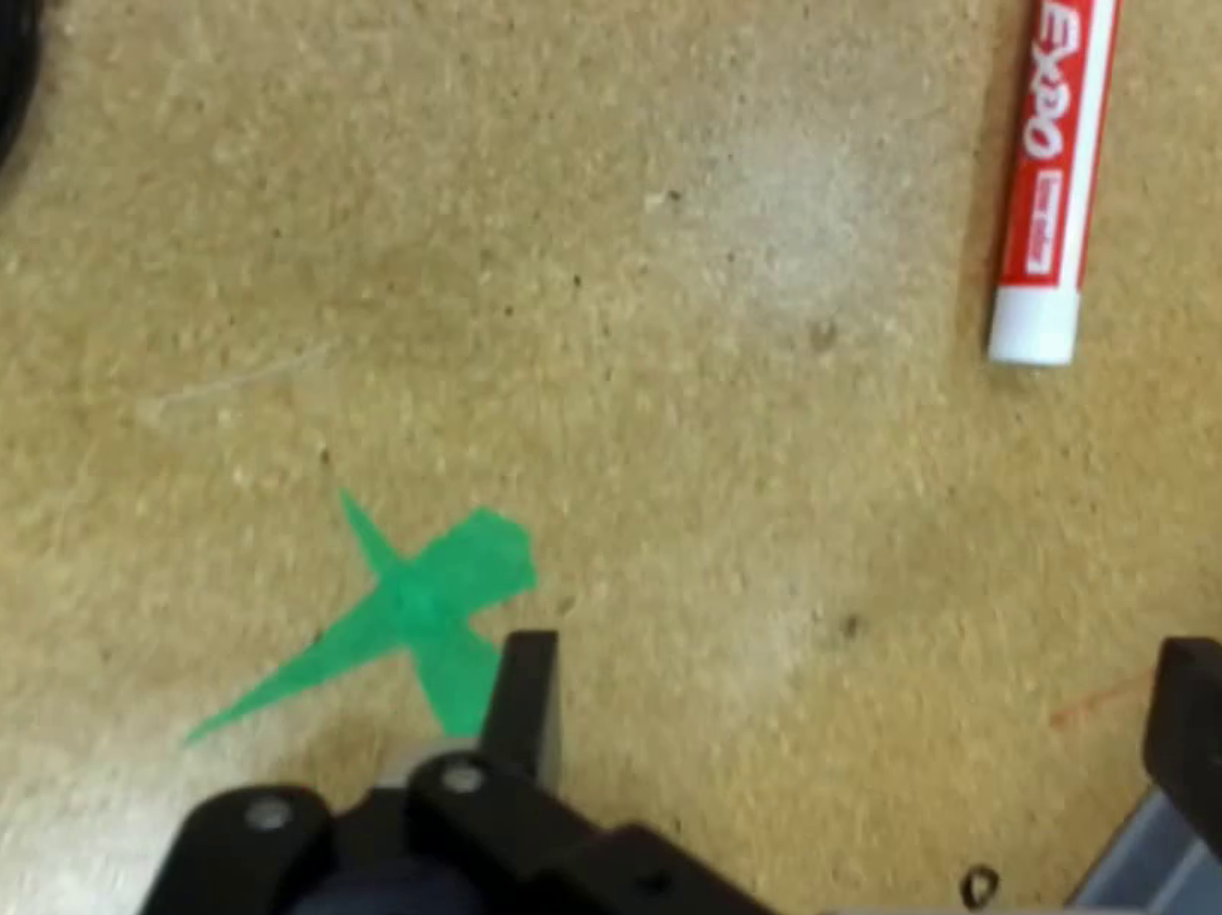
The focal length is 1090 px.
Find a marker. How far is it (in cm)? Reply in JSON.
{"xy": [1053, 262], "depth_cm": 24.7}
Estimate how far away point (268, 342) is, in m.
0.200
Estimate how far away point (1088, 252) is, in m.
0.265
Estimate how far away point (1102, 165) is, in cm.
26.0
